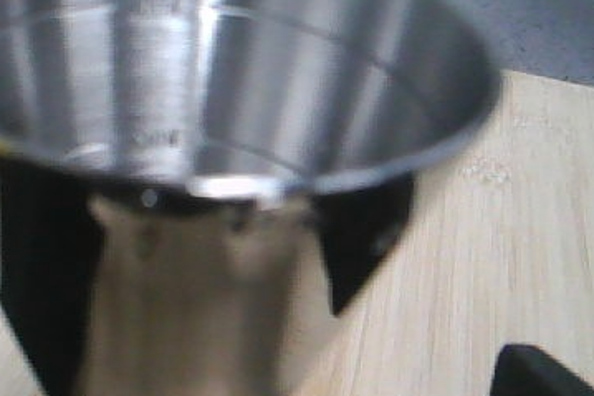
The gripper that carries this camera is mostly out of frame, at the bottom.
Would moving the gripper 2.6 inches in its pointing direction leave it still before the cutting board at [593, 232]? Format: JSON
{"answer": true}
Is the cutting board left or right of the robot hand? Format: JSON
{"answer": "right"}
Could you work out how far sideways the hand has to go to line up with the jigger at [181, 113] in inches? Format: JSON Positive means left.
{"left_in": 0.3}
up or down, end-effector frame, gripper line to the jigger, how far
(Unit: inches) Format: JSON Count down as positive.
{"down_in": -1.5}
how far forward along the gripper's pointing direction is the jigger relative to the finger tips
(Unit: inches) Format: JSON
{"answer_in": 0.6}
